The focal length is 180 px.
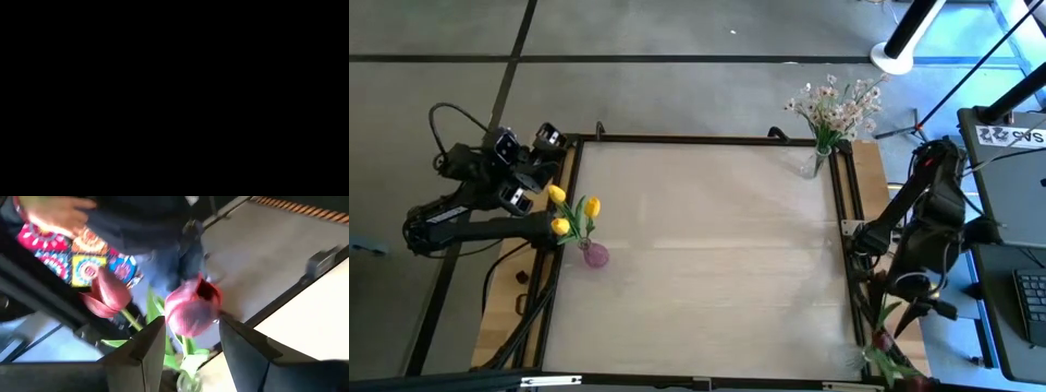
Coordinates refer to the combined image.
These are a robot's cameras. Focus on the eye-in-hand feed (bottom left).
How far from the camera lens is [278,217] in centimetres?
193.9

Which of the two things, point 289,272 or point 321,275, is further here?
point 289,272

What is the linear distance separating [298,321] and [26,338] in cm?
282.2

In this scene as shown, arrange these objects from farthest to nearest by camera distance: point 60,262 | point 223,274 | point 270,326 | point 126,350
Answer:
point 223,274, point 60,262, point 270,326, point 126,350

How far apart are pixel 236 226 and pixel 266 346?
7.603ft

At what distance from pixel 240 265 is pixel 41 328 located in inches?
97.27

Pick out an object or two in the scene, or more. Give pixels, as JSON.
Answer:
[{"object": "clear vase", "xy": [188, 382]}]

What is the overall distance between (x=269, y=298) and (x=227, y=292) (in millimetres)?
335

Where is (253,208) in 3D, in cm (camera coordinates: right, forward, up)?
(100.6, 222.0, 107.4)

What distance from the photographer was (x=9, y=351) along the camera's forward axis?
1957mm

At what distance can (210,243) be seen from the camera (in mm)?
2094

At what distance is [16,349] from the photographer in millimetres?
2008

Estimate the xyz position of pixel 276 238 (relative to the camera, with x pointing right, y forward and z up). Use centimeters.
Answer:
(102.7, 174.9, 55.2)

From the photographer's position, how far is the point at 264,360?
0.199 feet

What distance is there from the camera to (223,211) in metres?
2.384

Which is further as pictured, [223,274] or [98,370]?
[223,274]

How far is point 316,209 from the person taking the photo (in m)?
1.785

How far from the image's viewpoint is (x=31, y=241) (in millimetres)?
1227
